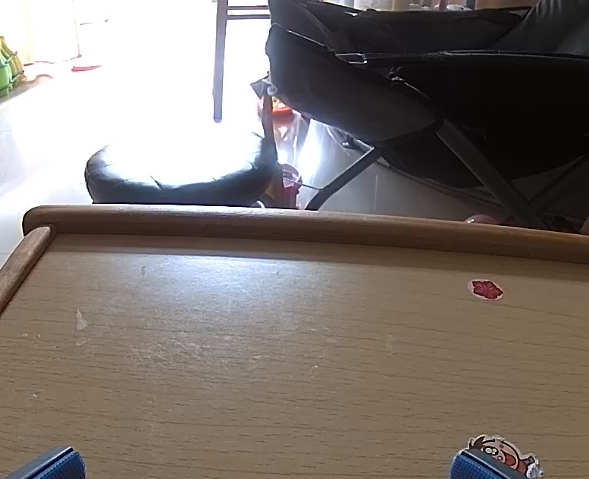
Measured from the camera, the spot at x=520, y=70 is 0.597 meters away.
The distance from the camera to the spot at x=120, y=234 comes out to 0.267 meters.
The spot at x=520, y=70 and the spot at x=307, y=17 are 0.462 meters apart.
